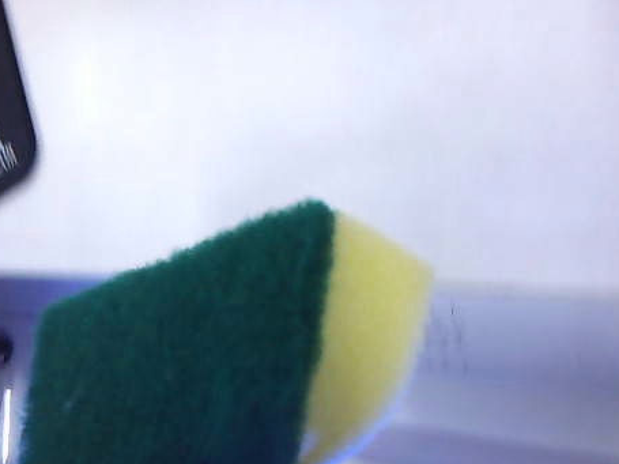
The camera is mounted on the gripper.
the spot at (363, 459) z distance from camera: 7.1 inches
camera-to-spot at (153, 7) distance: 9.0 inches
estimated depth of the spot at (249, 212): 8.0 inches
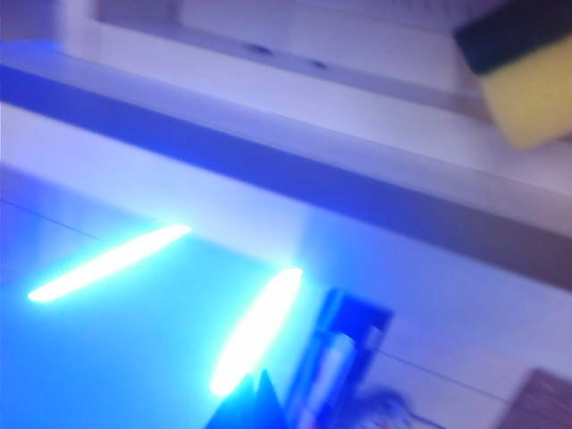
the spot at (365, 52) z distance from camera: 7.9 inches
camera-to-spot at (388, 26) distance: 7.7 inches
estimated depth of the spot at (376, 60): 7.9 inches
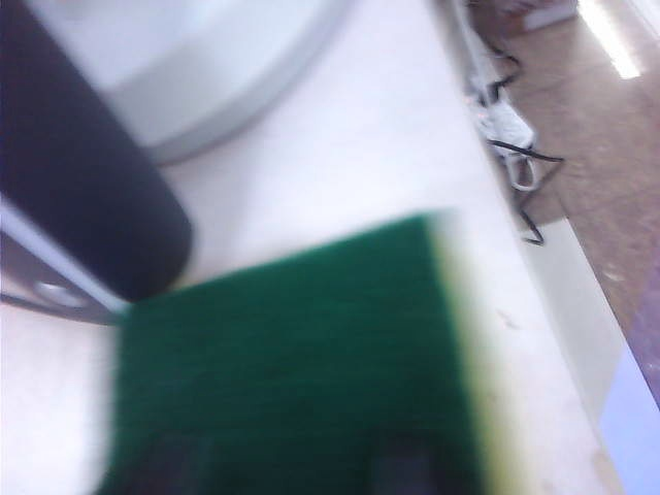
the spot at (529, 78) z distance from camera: 38.1 inches
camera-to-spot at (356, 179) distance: 6.7 inches
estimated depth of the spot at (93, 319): 6.3 inches
